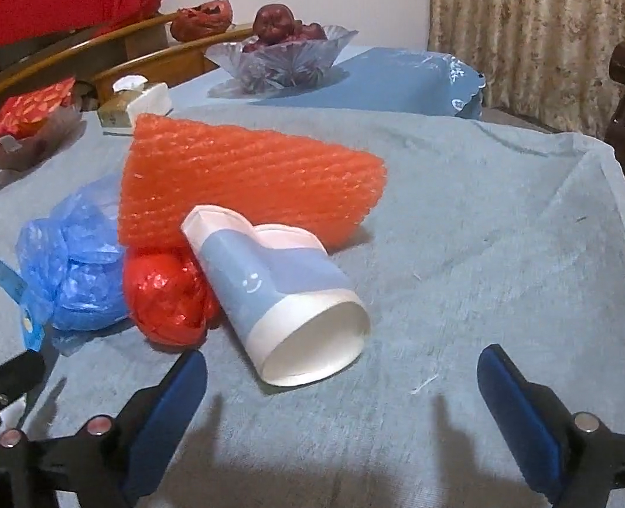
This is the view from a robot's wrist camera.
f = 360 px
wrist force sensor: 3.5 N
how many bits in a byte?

8 bits

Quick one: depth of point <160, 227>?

0.157 m.

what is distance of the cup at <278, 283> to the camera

0.130 m.

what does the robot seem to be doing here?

reaching to pick up the crumpled paper cup, it seems

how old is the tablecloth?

can't tell from the photo

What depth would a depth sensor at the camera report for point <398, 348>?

0.165 m.

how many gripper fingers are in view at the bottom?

two

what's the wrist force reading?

3.5 N

